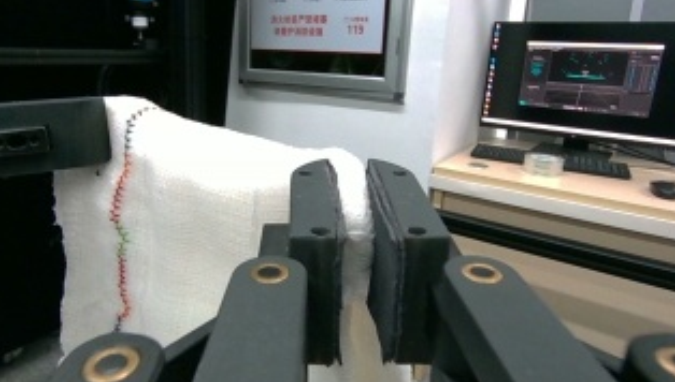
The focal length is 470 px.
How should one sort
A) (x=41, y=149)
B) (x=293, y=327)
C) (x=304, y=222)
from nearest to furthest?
(x=293, y=327), (x=304, y=222), (x=41, y=149)

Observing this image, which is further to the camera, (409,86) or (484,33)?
(484,33)

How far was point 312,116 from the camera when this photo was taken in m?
1.54

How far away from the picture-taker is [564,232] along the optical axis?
123.1 cm

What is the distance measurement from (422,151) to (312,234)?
1320 mm

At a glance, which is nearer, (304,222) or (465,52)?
(304,222)

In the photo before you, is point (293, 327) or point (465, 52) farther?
point (465, 52)

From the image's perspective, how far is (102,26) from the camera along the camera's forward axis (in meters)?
1.29

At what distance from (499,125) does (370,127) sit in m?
0.52

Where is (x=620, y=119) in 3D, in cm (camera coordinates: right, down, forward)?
(85.7, -22.1, 146.0)

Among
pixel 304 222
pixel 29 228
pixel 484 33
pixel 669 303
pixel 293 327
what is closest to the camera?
pixel 293 327

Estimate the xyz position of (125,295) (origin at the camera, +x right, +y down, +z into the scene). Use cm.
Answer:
(-8.5, 4.2, 18.3)

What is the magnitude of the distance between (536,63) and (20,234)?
68.17 inches

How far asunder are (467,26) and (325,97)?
18.87 inches

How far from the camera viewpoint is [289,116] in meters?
1.59

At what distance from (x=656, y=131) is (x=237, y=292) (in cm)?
166.1

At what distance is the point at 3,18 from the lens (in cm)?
107.2

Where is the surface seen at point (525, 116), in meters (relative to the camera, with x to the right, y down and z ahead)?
(0.633, -0.252, 1.608)

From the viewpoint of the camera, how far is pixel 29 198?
1381 millimetres

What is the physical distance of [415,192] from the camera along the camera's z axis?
0.318 feet

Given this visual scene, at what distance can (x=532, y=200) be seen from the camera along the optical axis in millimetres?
1231

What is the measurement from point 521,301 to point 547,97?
166.3cm

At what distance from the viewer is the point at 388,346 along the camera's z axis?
0.09 meters
